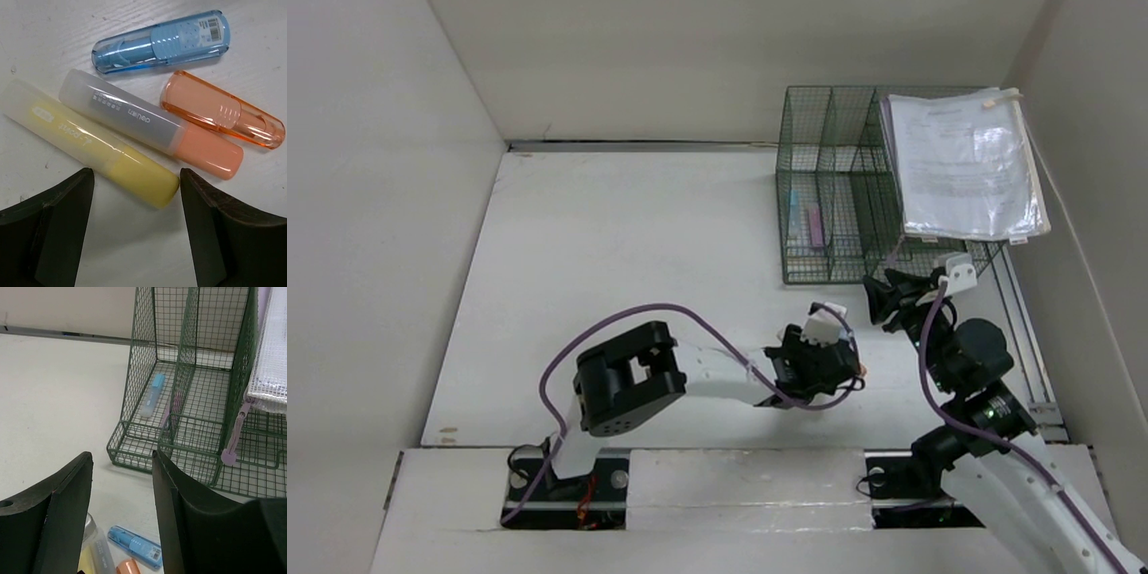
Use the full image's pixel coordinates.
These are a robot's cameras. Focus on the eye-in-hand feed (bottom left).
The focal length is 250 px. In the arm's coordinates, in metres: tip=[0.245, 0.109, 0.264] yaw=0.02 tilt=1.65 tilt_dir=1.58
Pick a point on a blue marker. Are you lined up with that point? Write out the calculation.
Blue marker: pixel (136, 545)
Where the gripper would land if it went straight down: (152, 570)
Offset right in the picture ~ -0.018 m
Offset up in the picture ~ 0.027 m
Picture right, in the arm's axes = (cos(yaw), sin(yaw)) = (cos(0.02), sin(0.02)) = (1.000, 0.020)
Picture up, in the arm's axes = (-sin(yaw), cos(yaw)) = (-0.020, 1.000)
Move = offset right * picture right + offset up * picture up = -0.018 * (1.000, 0.020) + 0.027 * (-0.020, 1.000) = (-0.019, 0.027) m
Target = tip + move = (0.245, 0.109) + (-0.019, 0.027) = (0.226, 0.136) m
Distance to move = sqrt((-0.019)**2 + 0.027**2) = 0.033 m
Lined up (within 0.02 m)? 0.033 >= 0.02, so no
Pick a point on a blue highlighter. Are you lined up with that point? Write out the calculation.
Blue highlighter: pixel (152, 392)
Where the gripper would land if it went straight down: (152, 570)
Offset right in the picture ~ 0.025 m
Offset up in the picture ~ 0.317 m
Picture right, in the arm's axes = (cos(yaw), sin(yaw)) = (cos(0.02), sin(0.02)) = (1.000, 0.020)
Picture up, in the arm's axes = (-sin(yaw), cos(yaw)) = (-0.020, 1.000)
Move = offset right * picture right + offset up * picture up = 0.025 * (1.000, 0.020) + 0.317 * (-0.020, 1.000) = (0.019, 0.318) m
Target = tip + move = (0.245, 0.109) + (0.019, 0.318) = (0.264, 0.427) m
Distance to move = sqrt(0.019**2 + 0.318**2) = 0.319 m
Lined up (within 0.02 m)? 0.319 >= 0.02, so no
